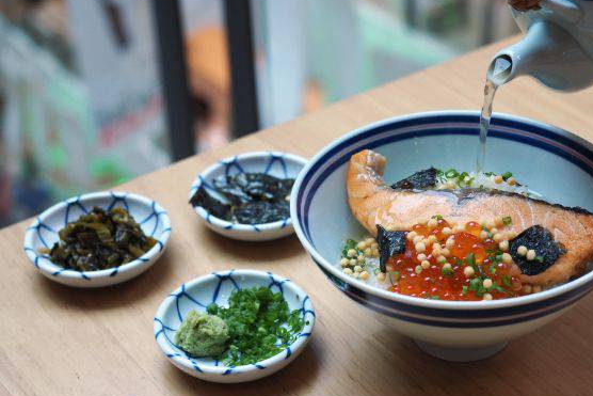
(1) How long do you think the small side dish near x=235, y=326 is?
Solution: about 81 mm
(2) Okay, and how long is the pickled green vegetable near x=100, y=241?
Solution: about 57 mm
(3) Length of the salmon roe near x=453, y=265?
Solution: about 68 mm
